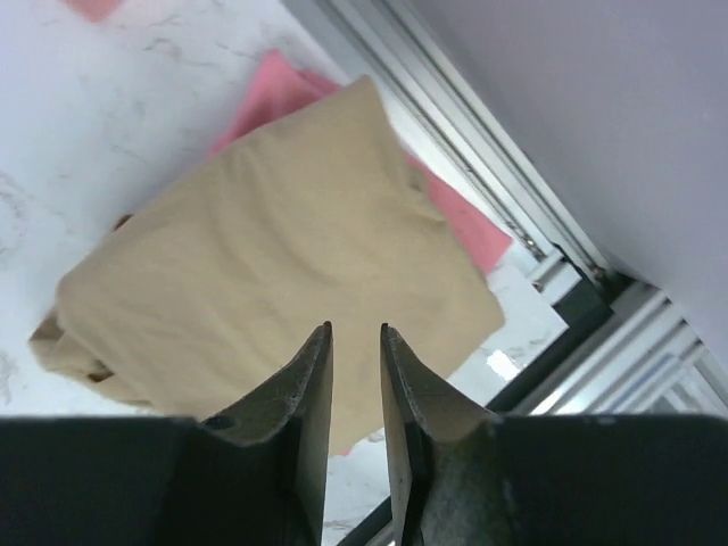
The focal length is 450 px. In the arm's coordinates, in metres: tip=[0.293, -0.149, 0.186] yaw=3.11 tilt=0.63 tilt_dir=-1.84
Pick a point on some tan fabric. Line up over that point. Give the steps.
Tan fabric: pixel (309, 224)
Going straight down, the gripper lands at: (324, 262)
Offset right in the image ≈ -0.008 m
Offset up in the image ≈ 0.023 m
Image right, in the arm's axes = (cos(yaw), sin(yaw)) = (cos(3.11), sin(3.11)) = (-1.000, 0.032)
Image up, in the arm's axes = (-sin(yaw), cos(yaw)) = (-0.032, -1.000)
Move = offset right × image right + offset up × image up = -0.008 × (-1.000, 0.032) + 0.023 × (-0.032, -1.000) = (0.007, -0.023) m
Target = tip + move = (0.293, -0.149) + (0.007, -0.023) = (0.300, -0.172) m
Distance to move = √(0.007² + (-0.023)²) = 0.024 m
Lined up already (within 0.02 m)? 0.024 ≥ 0.02, so no
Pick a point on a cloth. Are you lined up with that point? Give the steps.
Cloth: pixel (281, 90)
Going straight down, the gripper lands at: (324, 262)
Offset right in the image ≈ -0.020 m
Offset up in the image ≈ 0.097 m
Image right, in the arm's axes = (cos(yaw), sin(yaw)) = (cos(3.11), sin(3.11)) = (-1.000, 0.032)
Image up, in the arm's axes = (-sin(yaw), cos(yaw)) = (-0.032, -1.000)
Move = offset right × image right + offset up × image up = -0.020 × (-1.000, 0.032) + 0.097 × (-0.032, -1.000) = (0.017, -0.098) m
Target = tip + move = (0.293, -0.149) + (0.017, -0.098) = (0.310, -0.247) m
Distance to move = √(0.017² + (-0.098)²) = 0.099 m
Lined up (within 0.02 m)? 0.099 ≥ 0.02, so no
